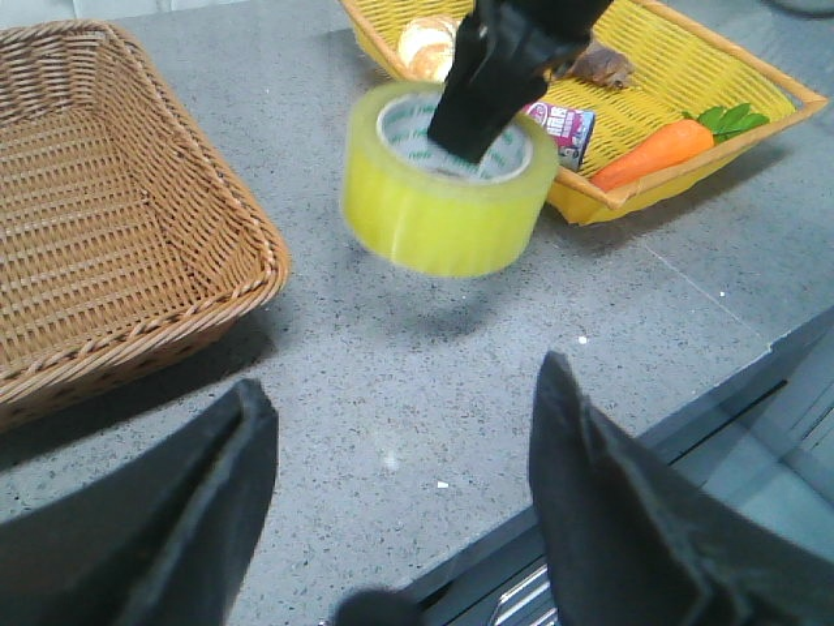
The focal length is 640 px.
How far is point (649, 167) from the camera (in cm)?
48.6
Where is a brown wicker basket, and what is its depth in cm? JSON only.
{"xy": [137, 247], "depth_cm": 40.5}
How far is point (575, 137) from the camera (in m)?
0.487
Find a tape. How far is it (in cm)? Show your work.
Pixel: (438, 214)
Endpoints: (347, 149), (536, 216)
Size in the image = √((536 - 347)² + (216 - 149)²) = 201 px
Physical size ≈ 10.2 cm
Depth = focal length × physical size / size in the image = 640 × 10.2 / 201 = 32.5 cm
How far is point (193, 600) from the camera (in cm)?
8.2
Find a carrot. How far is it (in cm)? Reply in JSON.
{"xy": [682, 140], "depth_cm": 49.9}
